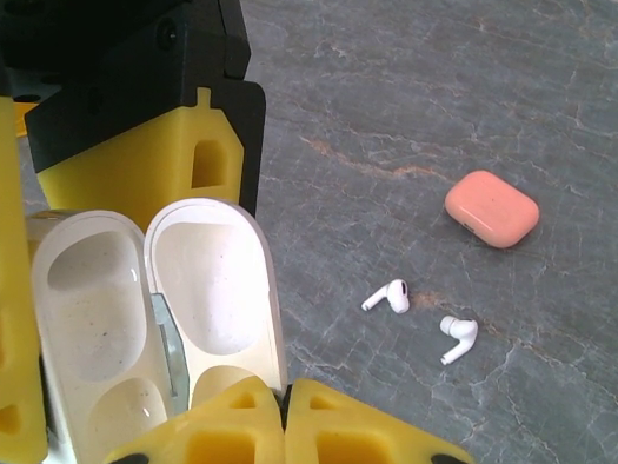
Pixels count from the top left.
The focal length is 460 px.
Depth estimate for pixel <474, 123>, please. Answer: The camera is 39.5cm from pixel <474, 123>.
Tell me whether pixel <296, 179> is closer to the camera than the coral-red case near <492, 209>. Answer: Nope.
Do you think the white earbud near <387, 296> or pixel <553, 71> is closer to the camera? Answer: The white earbud near <387, 296> is in front.
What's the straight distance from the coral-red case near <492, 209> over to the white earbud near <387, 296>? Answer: Approximately 9.6cm.
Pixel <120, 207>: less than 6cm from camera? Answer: Nope.
